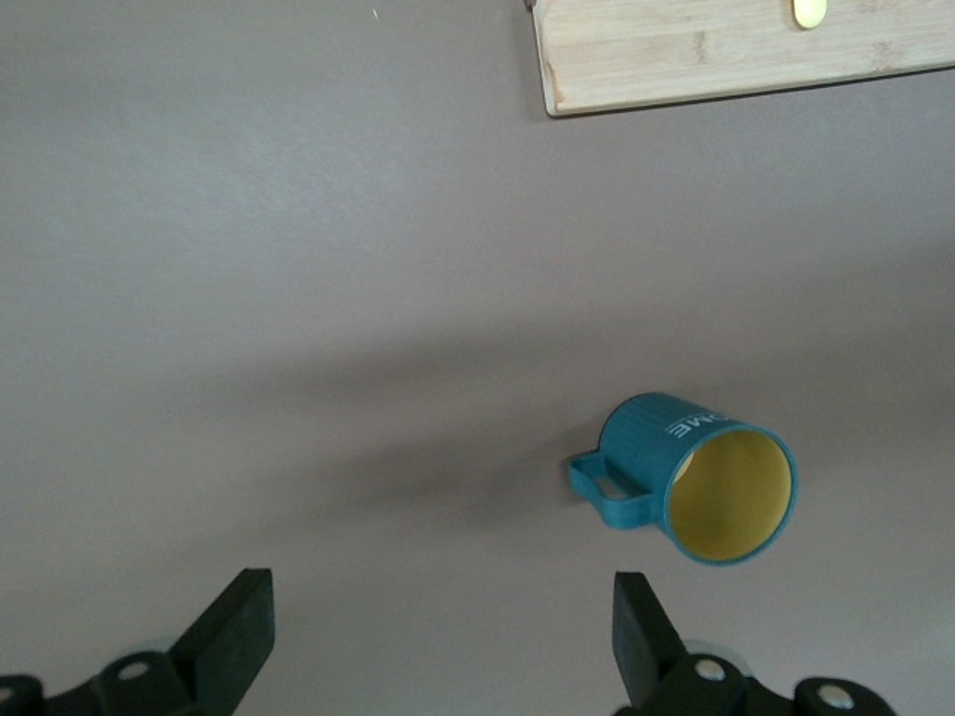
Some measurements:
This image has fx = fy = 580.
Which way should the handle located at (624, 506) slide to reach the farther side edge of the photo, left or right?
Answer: left
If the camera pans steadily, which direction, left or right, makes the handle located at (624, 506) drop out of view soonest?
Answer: left
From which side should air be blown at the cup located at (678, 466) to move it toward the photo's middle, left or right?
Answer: right
